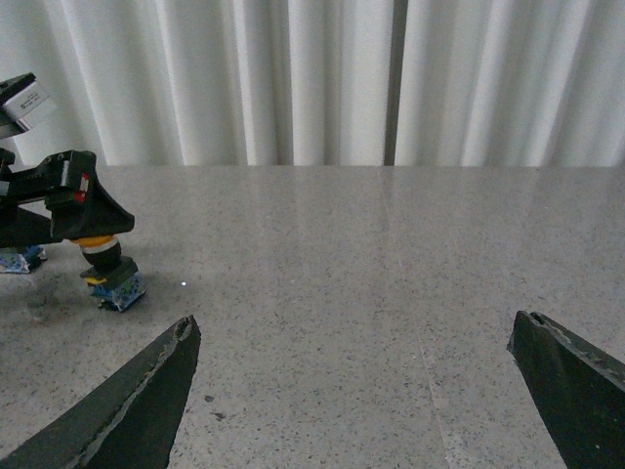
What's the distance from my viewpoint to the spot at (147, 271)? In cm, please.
40.3
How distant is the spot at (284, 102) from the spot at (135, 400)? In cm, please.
65.2
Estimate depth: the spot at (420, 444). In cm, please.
23.9
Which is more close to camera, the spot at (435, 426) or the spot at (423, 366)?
spot at (435, 426)
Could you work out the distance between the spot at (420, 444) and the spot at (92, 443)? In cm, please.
22.7
